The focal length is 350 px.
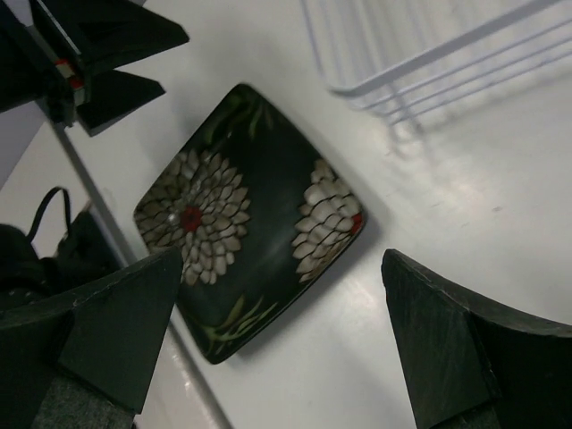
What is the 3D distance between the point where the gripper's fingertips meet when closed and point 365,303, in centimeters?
14.5

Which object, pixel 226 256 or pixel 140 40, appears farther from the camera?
pixel 226 256

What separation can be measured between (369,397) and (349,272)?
0.093m

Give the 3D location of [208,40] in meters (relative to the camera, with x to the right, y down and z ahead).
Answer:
(-0.097, -0.197, 0.399)

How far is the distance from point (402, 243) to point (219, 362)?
0.179m

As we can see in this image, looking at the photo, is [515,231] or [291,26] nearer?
[515,231]

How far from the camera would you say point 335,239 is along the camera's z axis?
0.268m

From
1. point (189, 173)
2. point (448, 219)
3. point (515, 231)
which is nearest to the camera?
point (515, 231)

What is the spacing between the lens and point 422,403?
0.337ft

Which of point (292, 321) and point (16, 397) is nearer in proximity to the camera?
point (16, 397)

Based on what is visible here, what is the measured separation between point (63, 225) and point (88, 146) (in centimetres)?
11.4

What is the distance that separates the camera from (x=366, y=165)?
0.942 feet

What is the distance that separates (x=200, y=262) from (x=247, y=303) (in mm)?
69

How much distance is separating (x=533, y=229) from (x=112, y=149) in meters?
0.465

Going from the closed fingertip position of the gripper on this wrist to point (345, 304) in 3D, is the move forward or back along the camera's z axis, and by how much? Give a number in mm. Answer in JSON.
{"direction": "forward", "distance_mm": 128}

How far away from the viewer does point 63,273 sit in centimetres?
35.4

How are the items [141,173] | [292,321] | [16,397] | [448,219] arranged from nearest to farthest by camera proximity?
[16,397] → [448,219] → [292,321] → [141,173]

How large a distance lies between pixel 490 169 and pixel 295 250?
6.19 inches

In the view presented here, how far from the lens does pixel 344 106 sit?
304 millimetres

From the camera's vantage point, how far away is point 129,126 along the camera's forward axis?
0.447 metres

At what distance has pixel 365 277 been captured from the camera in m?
0.273

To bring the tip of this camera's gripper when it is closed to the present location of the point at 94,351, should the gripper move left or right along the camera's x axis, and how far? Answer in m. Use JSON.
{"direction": "left", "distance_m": 0.044}

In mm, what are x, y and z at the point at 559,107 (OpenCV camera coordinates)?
(176, -70, 230)

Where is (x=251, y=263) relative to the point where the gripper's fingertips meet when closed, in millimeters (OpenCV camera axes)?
(-32, 27, 166)

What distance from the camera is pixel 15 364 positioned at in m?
0.062

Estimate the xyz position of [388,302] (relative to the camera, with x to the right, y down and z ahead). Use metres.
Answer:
(0.038, 0.036, 0.140)

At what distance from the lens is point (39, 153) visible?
1.739 feet
